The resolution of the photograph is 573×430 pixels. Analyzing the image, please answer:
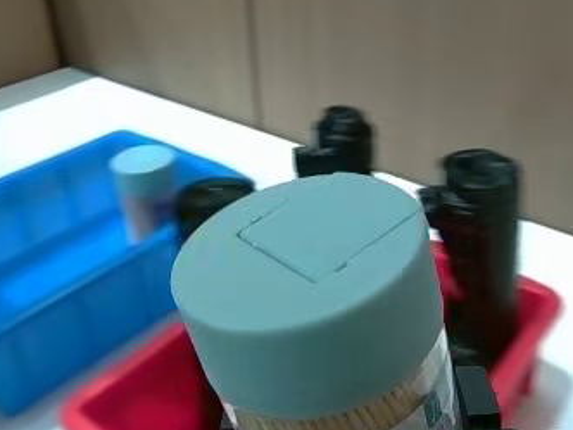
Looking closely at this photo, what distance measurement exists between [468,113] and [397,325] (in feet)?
1.740

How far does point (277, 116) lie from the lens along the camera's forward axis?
77.5 centimetres

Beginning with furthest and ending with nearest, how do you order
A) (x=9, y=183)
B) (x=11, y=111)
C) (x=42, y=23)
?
1. (x=42, y=23)
2. (x=11, y=111)
3. (x=9, y=183)

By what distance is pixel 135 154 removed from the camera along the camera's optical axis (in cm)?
56.3

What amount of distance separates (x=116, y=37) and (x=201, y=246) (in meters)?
0.845

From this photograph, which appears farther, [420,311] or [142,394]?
[142,394]

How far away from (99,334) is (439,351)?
38.7 centimetres

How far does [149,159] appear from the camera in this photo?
55.3cm

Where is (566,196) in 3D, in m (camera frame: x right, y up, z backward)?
(0.246, 0.016, -0.576)

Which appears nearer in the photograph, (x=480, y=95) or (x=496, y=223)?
(x=496, y=223)

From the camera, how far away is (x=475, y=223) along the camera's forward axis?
349mm

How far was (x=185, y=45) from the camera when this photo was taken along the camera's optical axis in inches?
32.52

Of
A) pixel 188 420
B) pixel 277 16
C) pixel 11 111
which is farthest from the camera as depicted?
pixel 11 111

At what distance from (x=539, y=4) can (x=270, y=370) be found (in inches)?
19.56

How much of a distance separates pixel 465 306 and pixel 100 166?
37.6cm

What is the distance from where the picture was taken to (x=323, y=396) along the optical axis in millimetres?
108

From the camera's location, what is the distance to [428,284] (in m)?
0.114

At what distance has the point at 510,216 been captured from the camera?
0.344 m

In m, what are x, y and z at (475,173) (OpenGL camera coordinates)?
(0.099, 0.022, -0.349)

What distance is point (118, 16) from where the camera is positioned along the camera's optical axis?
88.4 centimetres

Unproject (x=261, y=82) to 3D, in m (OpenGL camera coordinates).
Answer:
(-0.027, 0.150, -0.768)

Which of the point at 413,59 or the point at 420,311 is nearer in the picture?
the point at 420,311

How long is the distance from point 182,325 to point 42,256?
0.793 feet
